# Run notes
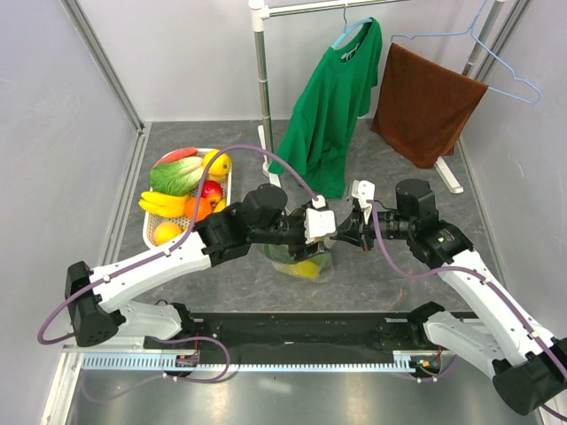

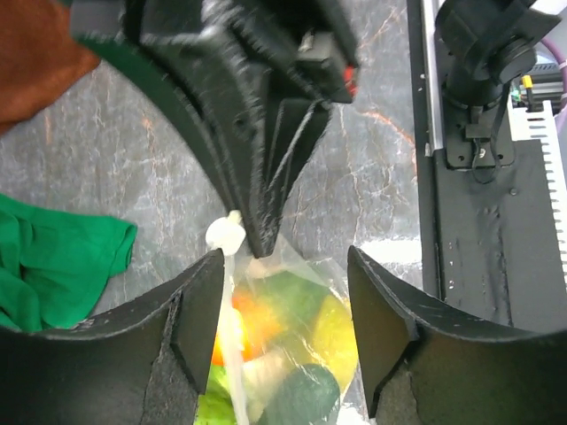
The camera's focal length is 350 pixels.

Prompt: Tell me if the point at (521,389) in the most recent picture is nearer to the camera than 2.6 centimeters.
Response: no

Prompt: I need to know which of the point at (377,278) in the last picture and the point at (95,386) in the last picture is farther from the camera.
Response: the point at (377,278) in the last picture

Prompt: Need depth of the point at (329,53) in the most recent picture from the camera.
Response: around 11.8 centimeters

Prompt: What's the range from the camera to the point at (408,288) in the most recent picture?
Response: around 9.9 centimeters

